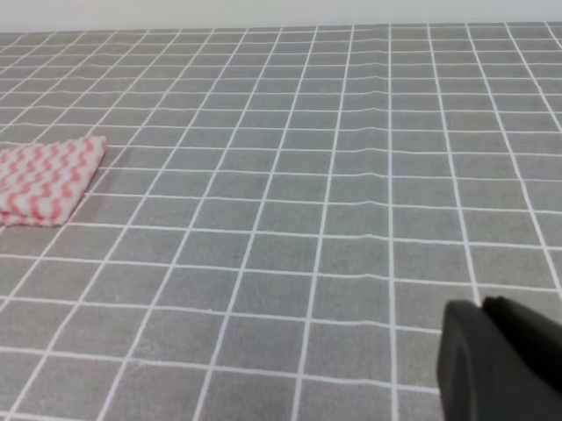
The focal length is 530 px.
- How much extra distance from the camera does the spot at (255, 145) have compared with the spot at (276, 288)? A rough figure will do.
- 0.15 m
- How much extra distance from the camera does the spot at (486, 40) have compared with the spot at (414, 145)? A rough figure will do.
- 0.18 m
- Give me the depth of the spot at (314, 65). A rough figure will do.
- 0.62 m
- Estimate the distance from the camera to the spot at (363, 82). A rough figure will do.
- 0.57 m
